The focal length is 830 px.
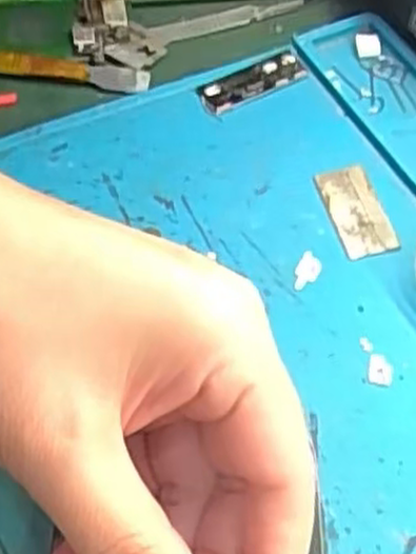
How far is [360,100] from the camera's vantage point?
0.326 metres

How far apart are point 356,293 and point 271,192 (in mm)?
52

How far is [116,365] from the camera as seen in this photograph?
0.601 ft

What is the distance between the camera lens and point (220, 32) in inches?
13.70

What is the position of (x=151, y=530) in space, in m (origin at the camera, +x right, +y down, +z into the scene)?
(-0.013, 0.057, 0.184)

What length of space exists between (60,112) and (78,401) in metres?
0.176

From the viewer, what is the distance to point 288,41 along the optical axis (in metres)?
0.340

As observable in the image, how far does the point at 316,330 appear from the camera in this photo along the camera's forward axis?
267mm

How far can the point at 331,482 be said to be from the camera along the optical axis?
23.8 cm

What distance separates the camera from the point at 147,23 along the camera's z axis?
1.151ft

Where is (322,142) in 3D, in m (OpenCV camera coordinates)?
(0.044, -0.050, 0.316)

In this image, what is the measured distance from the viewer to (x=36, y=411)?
175 millimetres

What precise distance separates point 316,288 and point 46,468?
128 millimetres

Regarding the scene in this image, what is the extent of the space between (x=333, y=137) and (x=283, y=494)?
164mm

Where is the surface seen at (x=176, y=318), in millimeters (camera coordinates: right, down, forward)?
(-7, 9, 182)

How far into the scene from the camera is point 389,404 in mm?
253

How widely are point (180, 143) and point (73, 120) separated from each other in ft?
0.138
